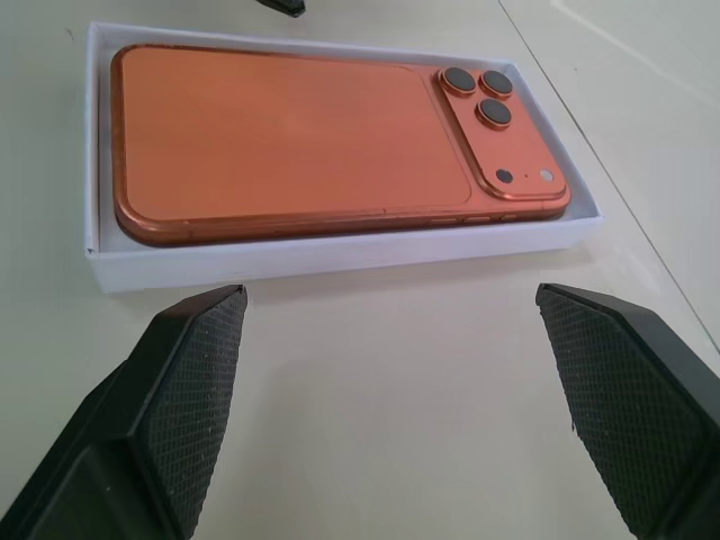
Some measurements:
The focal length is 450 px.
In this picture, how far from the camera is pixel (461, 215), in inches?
6.5 inches.

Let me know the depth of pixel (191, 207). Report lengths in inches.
5.2 inches.

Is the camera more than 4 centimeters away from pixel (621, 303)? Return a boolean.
True

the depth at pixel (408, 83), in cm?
19.9 centimeters.

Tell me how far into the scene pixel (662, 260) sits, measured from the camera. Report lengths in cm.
22.2 centimeters.

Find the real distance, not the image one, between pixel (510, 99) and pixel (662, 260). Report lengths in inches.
4.4 inches.

